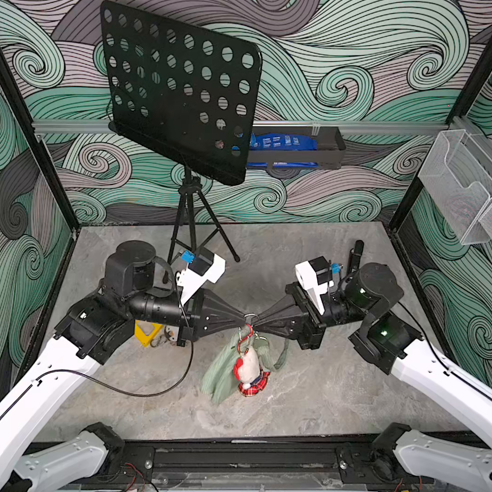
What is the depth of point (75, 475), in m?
0.573
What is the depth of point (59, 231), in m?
1.183
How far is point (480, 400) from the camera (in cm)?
44.2
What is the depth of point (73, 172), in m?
1.115
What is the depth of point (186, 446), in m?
0.782
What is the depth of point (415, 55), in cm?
84.3
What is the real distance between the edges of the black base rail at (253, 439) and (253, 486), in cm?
9.1
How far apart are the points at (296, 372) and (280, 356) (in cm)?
21.2
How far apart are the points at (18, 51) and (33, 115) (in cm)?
16.6
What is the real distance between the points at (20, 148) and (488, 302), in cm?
131.5
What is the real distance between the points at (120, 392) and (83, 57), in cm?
81.0
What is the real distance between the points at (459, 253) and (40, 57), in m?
1.228
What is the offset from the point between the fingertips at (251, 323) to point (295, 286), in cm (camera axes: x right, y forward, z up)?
7.8, 2.4, 5.9
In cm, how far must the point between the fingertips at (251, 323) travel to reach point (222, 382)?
11.0
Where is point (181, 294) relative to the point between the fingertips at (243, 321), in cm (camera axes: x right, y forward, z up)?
-9.7, -2.5, 4.6
